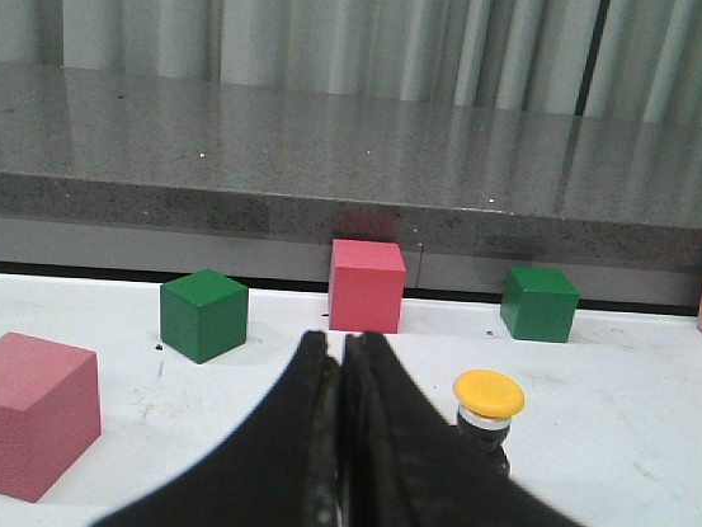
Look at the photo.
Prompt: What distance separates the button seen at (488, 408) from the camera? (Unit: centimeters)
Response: 32.9 cm

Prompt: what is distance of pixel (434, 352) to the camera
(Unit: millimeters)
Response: 515 mm

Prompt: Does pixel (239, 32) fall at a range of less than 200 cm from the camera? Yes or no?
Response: yes

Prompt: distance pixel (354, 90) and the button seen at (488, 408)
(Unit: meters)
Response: 0.855 m

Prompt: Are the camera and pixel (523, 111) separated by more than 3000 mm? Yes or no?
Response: no

